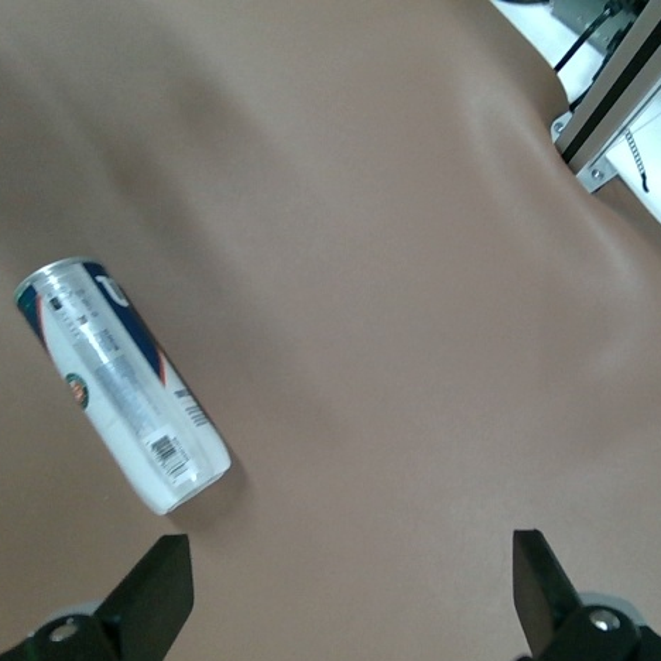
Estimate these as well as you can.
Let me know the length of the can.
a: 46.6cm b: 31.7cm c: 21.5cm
c
